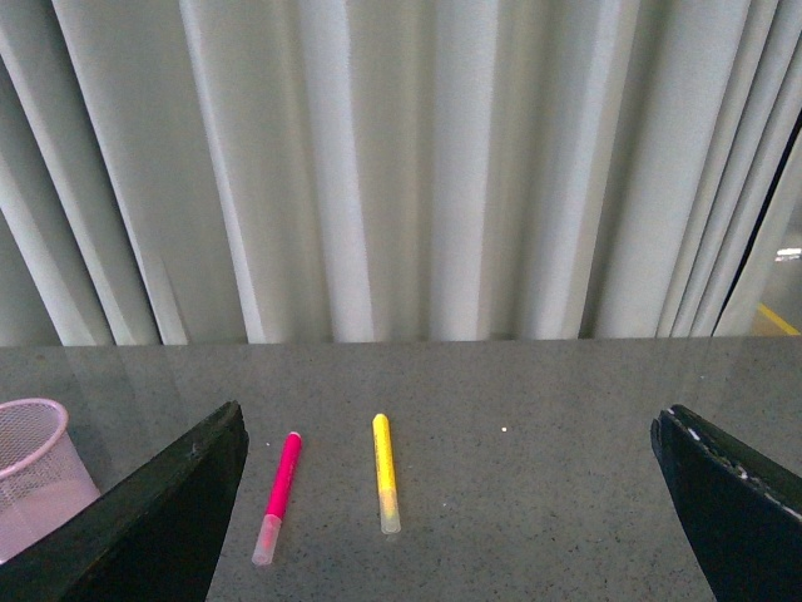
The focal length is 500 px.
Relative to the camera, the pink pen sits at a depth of 42.7 centimetres.
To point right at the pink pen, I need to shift 11.3 centimetres to the left and 28.5 centimetres down.
